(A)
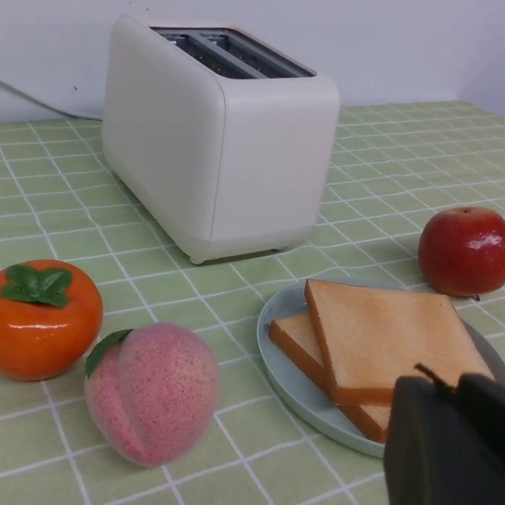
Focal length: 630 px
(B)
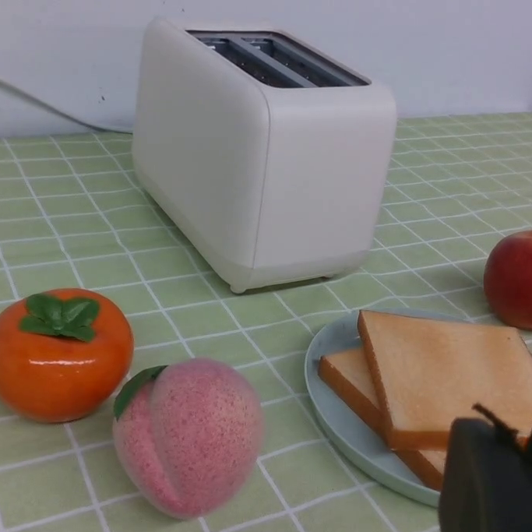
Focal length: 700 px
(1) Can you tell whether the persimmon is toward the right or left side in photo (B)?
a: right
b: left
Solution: b
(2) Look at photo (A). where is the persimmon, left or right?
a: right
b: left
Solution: b
